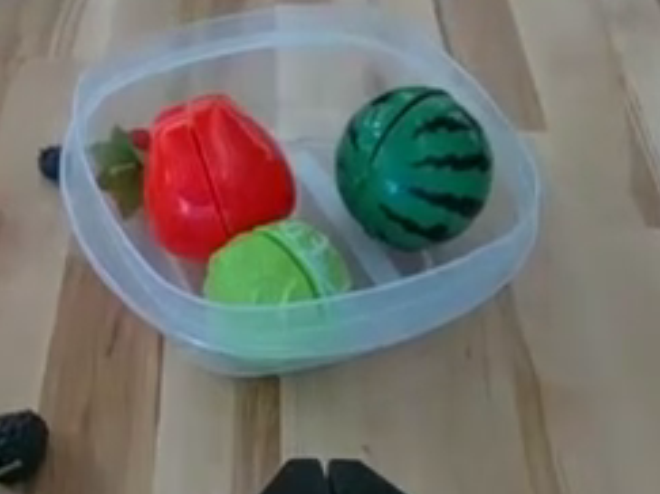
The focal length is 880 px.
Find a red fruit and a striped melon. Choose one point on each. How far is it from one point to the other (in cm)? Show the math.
Red fruit: pixel (213, 169), depth ≈ 32.6 cm
Striped melon: pixel (416, 161), depth ≈ 31.9 cm
Gap across the image ≈ 7.4 cm
Depth gap = 32.6 - 31.9 = 0.7 cm
Straight-line distance = sqrt(gap across the image^2 + depth gap^2) = sqrt(7.4^2 + 0.7^2) = 7.4 cm
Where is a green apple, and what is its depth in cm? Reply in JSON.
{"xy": [278, 272], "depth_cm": 30.1}
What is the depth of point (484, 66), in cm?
46.3
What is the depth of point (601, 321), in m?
0.358
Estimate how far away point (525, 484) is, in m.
0.310
